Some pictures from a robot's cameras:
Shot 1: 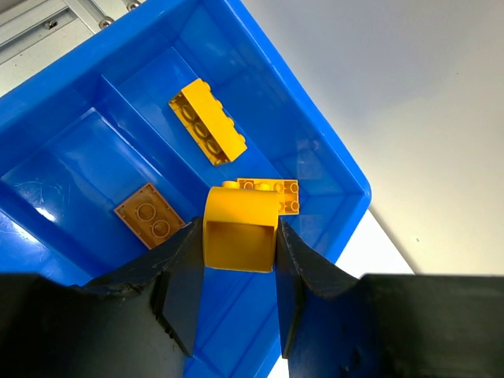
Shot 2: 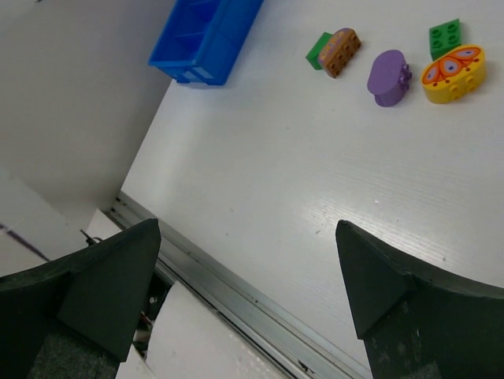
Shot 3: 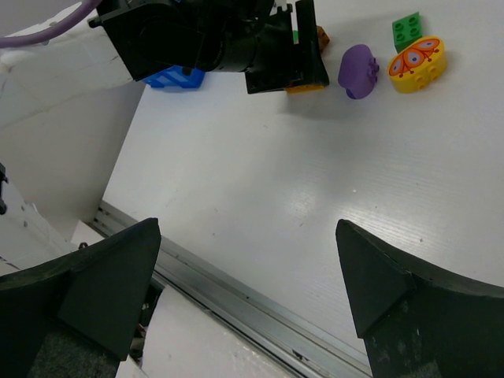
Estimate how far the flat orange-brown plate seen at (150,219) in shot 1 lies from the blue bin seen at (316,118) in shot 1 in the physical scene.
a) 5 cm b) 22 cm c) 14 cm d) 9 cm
c)
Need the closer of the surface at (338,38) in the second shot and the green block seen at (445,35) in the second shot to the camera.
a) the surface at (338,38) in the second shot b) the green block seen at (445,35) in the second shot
b)
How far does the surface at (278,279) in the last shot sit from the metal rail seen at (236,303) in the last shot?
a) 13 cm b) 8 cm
b)
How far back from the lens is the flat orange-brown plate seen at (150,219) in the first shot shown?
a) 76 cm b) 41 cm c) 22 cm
c)
